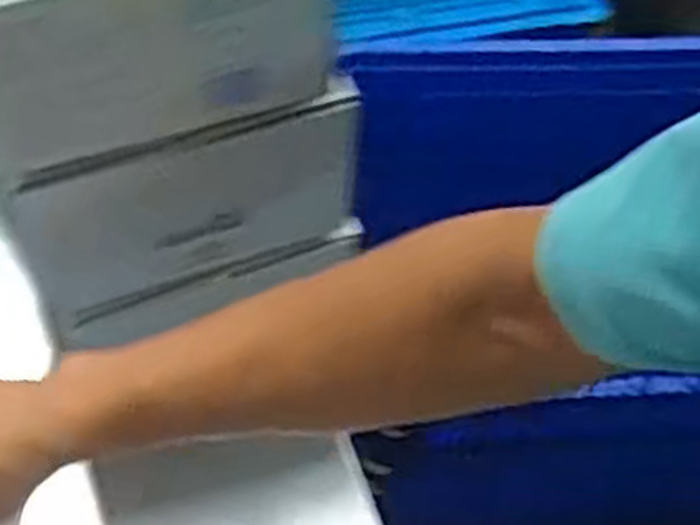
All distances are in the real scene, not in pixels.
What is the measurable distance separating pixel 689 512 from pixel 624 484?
8.9 centimetres

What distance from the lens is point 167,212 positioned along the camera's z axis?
25.06 inches

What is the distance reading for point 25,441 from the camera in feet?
1.540

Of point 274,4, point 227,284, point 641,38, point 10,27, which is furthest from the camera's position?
point 641,38

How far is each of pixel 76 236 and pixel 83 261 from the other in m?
0.020

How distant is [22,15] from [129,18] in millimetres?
49

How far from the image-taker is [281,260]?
0.706 meters

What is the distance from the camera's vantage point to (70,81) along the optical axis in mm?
531

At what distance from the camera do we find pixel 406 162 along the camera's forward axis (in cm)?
142.5

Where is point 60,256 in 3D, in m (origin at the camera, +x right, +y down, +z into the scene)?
(-0.173, -0.003, 0.644)

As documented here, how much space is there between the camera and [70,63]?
52.2 cm

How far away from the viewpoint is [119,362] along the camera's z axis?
48.1cm

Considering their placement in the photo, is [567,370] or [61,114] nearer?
[567,370]

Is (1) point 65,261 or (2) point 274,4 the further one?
(1) point 65,261

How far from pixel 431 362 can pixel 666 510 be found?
3.175 ft

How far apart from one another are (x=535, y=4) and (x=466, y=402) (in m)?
1.079

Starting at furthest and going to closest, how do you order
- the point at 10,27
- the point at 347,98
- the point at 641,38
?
the point at 641,38 → the point at 347,98 → the point at 10,27

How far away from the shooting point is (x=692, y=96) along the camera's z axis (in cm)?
142.1

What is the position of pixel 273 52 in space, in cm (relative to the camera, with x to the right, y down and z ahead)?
(-4.1, -11.2, 58.7)

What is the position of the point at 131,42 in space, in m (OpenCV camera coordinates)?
(-0.106, -0.106, 0.526)

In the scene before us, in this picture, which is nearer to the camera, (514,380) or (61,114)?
(514,380)

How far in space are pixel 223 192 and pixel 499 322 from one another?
261mm

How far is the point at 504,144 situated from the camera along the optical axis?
56.16 inches
